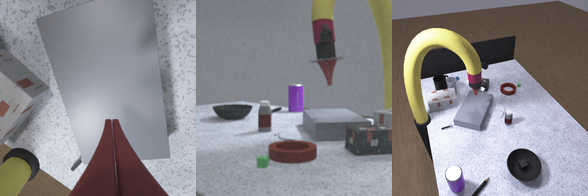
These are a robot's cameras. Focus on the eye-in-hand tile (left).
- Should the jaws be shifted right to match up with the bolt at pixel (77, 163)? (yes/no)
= no
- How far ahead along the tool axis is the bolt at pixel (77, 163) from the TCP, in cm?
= 10.3
